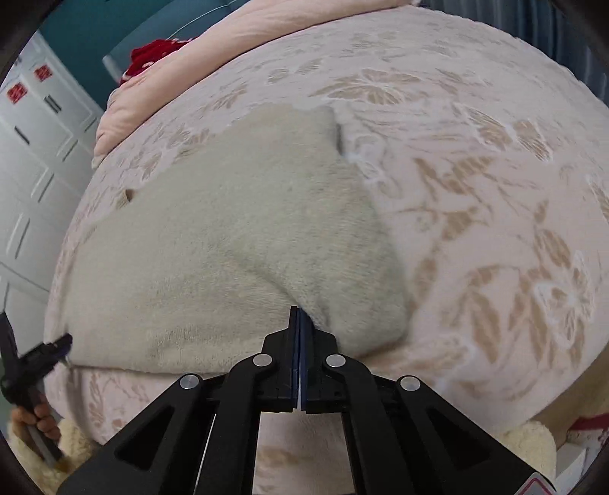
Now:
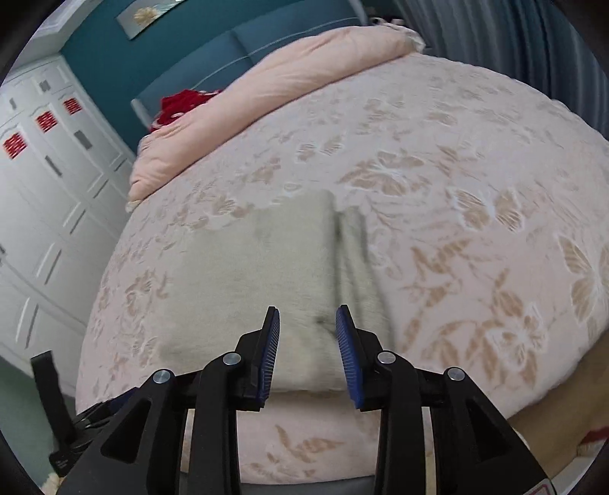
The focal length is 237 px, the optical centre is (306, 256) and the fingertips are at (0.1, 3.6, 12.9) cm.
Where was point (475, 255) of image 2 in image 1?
[503, 177]
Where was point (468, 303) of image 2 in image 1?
[504, 239]
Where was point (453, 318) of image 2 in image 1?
[485, 260]
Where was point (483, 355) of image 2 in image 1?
[532, 322]
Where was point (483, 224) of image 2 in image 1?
[506, 145]
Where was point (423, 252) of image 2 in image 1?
[430, 165]
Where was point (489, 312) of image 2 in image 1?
[533, 255]
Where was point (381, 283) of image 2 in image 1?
[372, 201]
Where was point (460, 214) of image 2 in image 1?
[475, 130]
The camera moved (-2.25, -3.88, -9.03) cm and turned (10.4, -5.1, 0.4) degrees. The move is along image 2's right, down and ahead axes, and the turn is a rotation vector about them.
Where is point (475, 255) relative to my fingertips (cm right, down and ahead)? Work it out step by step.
In image 1: (503, 177)
Lens distortion: too large to triangulate
Depth by eye ≈ 21.5 cm
Right of the camera ≈ 18.8 cm
Down from the camera ≈ -0.1 cm
From the fingertips = (right, down, depth) - fingertips = (18.8, -0.1, 21.5) - (0.1, 3.6, 12.9) = (18.7, -3.7, 8.6) cm
Would closing now pinch that exact spot? no
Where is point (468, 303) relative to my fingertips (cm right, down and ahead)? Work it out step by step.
In image 1: (504, 239)
Lens distortion: too large to triangulate
Depth by eye ≈ 19.1 cm
Right of the camera ≈ 16.0 cm
Down from the camera ≈ 4.7 cm
From the fingertips = (right, down, depth) - fingertips = (16.0, 4.7, 19.1) - (0.1, 3.6, 12.9) = (15.9, 1.1, 6.2) cm
Would closing now pinch that exact spot? no
